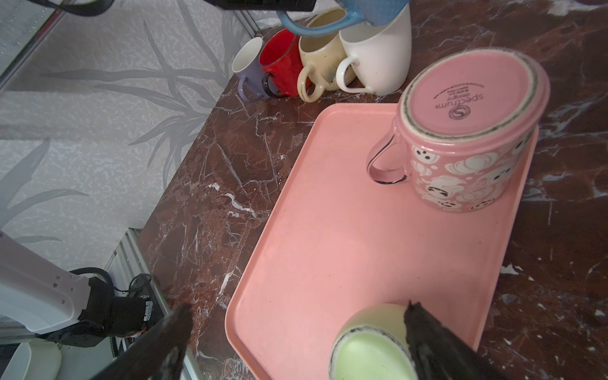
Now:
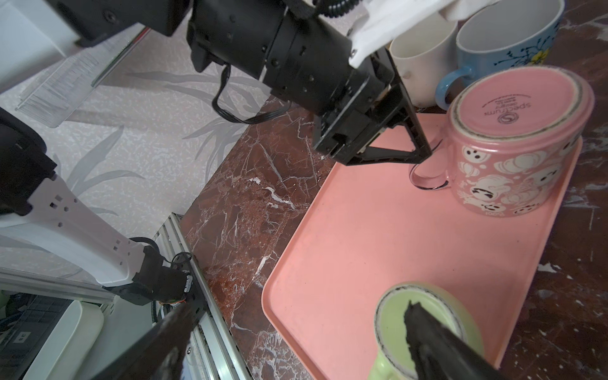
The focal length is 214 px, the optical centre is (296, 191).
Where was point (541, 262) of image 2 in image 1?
[504, 264]
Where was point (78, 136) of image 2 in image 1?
out of view
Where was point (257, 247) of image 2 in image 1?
[220, 263]
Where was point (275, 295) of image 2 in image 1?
[240, 318]
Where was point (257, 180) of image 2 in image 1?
[217, 186]
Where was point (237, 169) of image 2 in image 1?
[195, 174]
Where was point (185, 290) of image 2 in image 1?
[145, 318]
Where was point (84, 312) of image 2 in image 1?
[34, 355]
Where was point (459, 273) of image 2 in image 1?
[424, 281]
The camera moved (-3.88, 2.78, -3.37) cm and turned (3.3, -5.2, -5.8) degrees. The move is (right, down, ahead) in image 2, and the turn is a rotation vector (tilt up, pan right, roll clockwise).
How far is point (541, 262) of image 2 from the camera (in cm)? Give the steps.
Match in image 1: (504, 264)
Lens distortion: small
With the camera's turn undone = (504, 264) rotated by (-3.3, 5.2, 5.8) degrees = (541, 311)
Parallax in y = 311 - 262 = 49 px
Pixels from centre = 311 - 191 = 120 px
Depth = (focal length * move down - pixels from centre * move ahead) / parallax = (214 * 2.78 - 120 * (-3.37)) / 49 = (594.92 - (-404.4)) / 49 = 999.32 / 49 = 20.4 cm
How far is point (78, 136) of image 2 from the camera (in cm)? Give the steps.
Match in image 1: out of view, so can't triangulate
Estimated depth: about 54.4 cm
